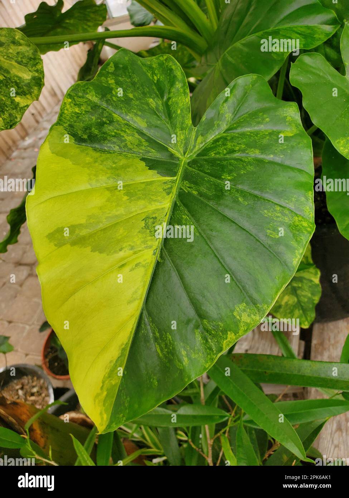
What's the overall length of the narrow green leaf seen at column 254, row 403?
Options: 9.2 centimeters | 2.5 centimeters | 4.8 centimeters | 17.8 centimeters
17.8 centimeters
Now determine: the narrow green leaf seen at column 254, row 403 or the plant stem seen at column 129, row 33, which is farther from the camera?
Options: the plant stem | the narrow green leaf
the plant stem
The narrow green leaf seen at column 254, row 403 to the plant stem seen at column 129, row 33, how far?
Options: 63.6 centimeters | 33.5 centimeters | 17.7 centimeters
63.6 centimeters
